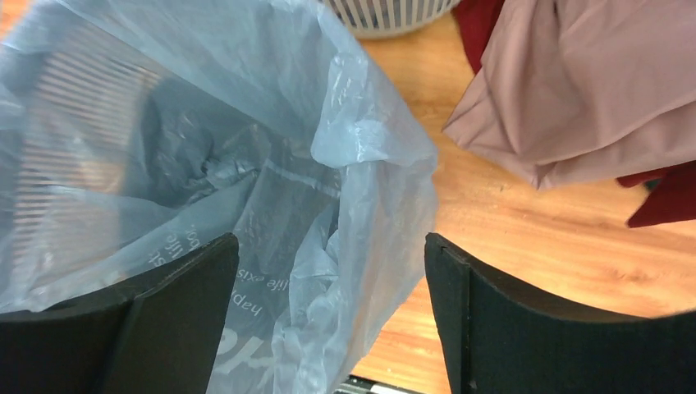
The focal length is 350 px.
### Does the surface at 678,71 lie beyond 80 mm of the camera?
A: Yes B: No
A: Yes

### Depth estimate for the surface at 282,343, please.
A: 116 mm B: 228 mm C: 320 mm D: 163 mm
B: 228 mm

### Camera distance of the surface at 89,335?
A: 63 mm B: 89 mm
A: 63 mm

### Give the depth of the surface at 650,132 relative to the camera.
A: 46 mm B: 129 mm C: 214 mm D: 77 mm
C: 214 mm

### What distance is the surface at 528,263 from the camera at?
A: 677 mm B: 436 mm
B: 436 mm

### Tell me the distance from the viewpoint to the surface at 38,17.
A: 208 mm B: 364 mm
A: 208 mm

